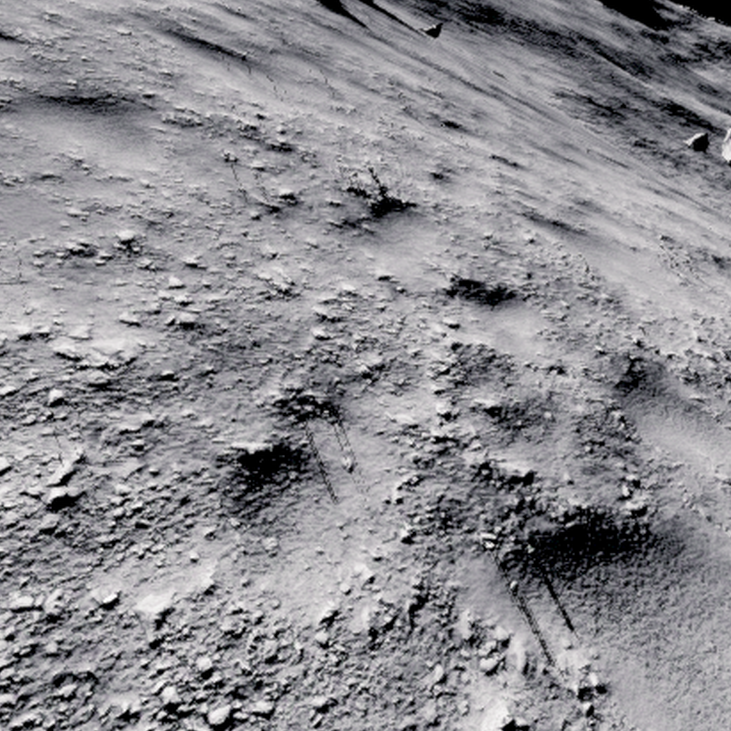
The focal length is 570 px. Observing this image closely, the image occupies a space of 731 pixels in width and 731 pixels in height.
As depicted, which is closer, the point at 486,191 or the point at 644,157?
the point at 486,191

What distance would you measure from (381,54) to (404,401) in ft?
27.8

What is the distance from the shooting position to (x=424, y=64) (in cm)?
1036

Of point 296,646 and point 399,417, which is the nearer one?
point 296,646

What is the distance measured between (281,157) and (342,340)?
2.08 m

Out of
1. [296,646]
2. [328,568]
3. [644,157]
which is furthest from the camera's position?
[644,157]

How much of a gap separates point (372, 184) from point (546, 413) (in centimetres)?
245

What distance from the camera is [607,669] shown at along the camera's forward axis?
203 cm

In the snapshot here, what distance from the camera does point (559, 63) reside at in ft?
211

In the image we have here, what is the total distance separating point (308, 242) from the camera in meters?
3.52

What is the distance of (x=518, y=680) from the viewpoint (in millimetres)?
1879

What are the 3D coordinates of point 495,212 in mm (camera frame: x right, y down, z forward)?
(1216, -1448, 5264)

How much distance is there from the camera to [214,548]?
71.8 inches

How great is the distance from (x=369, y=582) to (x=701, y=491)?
2.09 meters

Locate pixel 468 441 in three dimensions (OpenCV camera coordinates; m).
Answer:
(0.48, 0.35, 2.67)

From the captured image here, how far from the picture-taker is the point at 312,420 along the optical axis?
240 cm

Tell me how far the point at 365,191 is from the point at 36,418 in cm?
313

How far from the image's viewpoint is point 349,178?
4459 millimetres

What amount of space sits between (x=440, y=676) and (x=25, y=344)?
1.86 m

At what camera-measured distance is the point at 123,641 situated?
60.7 inches

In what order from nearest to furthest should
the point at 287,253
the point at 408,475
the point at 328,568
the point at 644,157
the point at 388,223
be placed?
the point at 328,568, the point at 408,475, the point at 287,253, the point at 388,223, the point at 644,157

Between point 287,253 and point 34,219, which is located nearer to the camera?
point 34,219

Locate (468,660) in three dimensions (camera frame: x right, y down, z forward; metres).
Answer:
(0.33, 0.93, 1.86)
